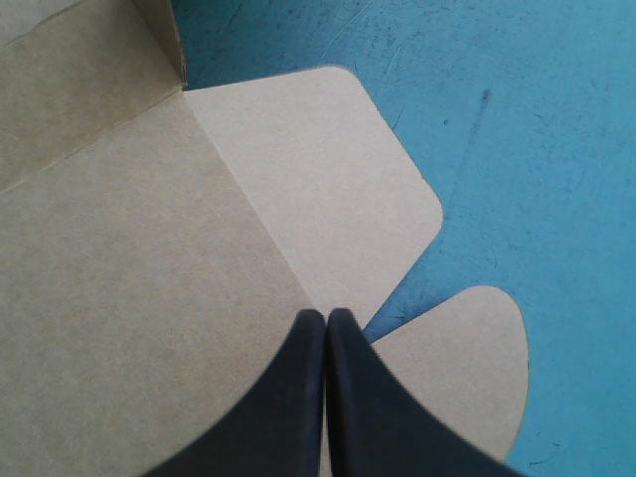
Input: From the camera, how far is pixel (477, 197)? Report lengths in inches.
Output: 12.9
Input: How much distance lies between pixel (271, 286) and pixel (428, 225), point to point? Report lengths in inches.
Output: 4.4
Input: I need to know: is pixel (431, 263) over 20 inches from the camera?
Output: no
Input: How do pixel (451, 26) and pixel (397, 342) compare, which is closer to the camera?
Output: pixel (397, 342)
